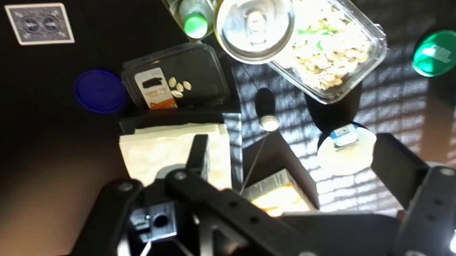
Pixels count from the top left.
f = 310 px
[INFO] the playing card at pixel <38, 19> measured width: 4 in
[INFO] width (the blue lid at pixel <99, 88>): 4 in
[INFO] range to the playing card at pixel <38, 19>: 19 in
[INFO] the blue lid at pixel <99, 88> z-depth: 22 in
